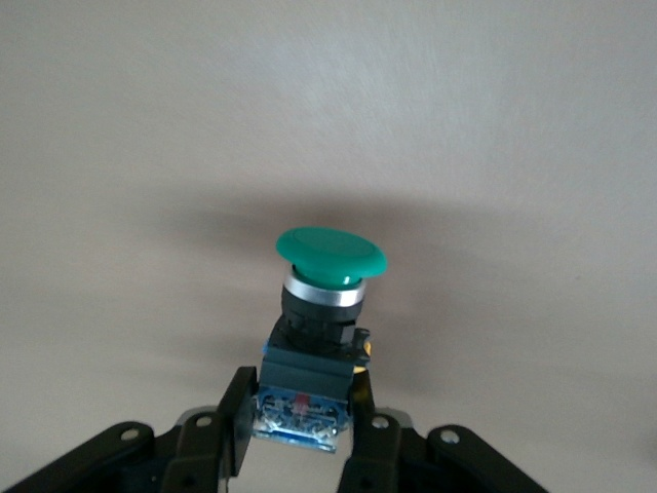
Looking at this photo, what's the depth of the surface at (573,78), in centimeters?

The surface at (573,78) sits about 17.5 cm away.

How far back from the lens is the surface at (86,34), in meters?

0.185 m, roughly.

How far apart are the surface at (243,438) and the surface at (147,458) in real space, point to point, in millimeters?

That's roughly 38 mm.

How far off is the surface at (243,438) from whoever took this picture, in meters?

Maybe 0.138 m.

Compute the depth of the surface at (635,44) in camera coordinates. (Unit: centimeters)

The surface at (635,44) sits about 17.1 cm away.

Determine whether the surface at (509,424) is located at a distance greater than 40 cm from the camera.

No.

